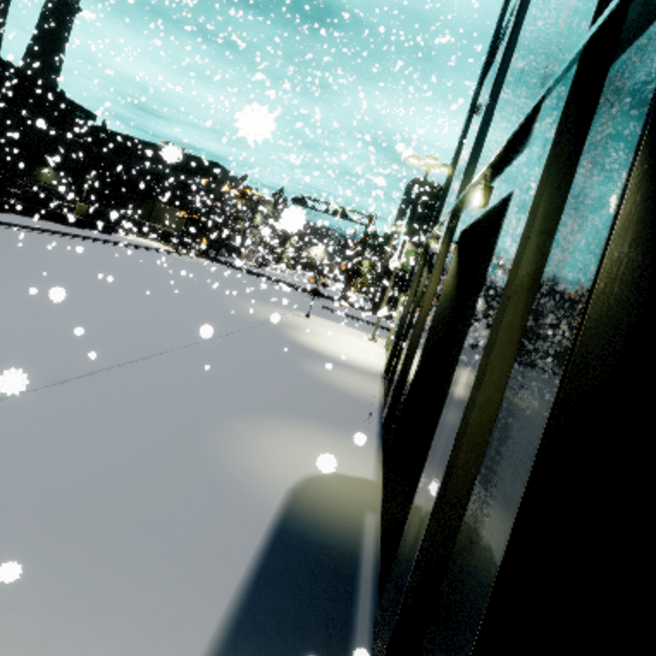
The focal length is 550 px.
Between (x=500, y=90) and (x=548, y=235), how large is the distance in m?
8.98

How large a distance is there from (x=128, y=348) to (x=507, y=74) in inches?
406

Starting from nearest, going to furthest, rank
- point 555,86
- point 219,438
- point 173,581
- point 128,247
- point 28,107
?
point 555,86
point 173,581
point 219,438
point 128,247
point 28,107

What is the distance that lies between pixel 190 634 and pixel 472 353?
9.72 feet

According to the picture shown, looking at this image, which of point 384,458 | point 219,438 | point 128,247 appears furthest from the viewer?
point 128,247

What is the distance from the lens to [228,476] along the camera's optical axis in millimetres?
7155

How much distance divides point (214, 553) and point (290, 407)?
594 cm

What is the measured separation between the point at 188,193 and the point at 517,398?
210 ft

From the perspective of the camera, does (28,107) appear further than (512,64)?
Yes

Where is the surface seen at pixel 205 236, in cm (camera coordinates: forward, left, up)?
(6297, 1428, 1079)

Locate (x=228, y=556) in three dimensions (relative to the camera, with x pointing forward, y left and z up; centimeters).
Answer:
(544, 95, -212)

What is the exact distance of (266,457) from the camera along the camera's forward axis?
8.22 metres

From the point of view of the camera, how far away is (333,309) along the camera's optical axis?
43.8 m

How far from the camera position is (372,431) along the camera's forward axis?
38.2ft

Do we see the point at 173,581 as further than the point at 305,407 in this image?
No

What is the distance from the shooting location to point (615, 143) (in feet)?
10.5

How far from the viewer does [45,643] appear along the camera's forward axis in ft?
12.4

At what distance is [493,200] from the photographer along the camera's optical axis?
7.55 m

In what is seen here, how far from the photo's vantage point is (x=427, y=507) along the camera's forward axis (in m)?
4.39

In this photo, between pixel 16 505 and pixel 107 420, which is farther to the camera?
pixel 107 420

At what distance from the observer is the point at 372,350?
25.4 meters

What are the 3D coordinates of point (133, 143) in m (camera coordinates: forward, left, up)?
(64.43, 23.81, 22.60)

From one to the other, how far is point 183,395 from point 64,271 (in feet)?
43.8
